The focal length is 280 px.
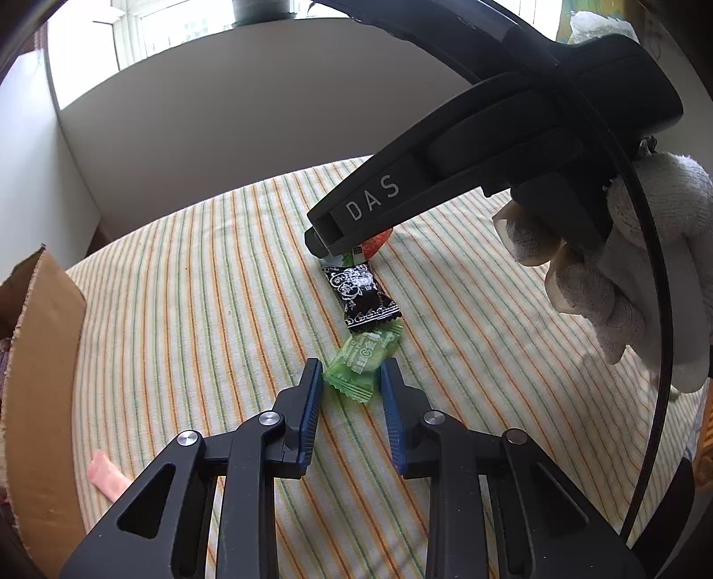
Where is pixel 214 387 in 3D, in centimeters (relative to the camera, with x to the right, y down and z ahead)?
(-7.0, 4.8, 11.6)

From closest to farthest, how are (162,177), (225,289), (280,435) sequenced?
(280,435)
(225,289)
(162,177)

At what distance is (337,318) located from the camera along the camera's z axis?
5.63 inches

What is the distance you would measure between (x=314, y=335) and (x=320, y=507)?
3.28 inches

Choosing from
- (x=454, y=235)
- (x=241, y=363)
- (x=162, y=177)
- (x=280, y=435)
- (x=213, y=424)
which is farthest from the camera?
(x=162, y=177)

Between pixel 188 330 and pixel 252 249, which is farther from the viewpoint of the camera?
pixel 252 249

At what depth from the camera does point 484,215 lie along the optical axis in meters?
0.202

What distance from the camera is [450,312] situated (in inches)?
5.76

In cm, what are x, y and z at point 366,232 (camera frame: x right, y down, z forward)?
(0.3, -1.8, 8.7)

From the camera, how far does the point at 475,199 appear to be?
0.703ft

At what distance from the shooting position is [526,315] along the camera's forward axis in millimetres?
145

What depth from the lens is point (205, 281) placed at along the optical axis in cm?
15.4

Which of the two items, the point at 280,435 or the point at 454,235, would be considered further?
the point at 454,235

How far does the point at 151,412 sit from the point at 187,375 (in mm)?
31

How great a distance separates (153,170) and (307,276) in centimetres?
58.2

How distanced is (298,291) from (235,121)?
0.542 m

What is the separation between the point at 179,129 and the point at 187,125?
0.78 inches

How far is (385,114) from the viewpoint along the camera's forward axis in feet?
2.016

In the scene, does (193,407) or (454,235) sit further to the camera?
(454,235)

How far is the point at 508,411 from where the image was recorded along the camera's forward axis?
0.110 meters

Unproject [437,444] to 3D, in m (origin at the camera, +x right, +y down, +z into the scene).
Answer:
(0.023, 0.044, 0.066)

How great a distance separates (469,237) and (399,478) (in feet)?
0.527

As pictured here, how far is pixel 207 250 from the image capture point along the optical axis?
171 millimetres
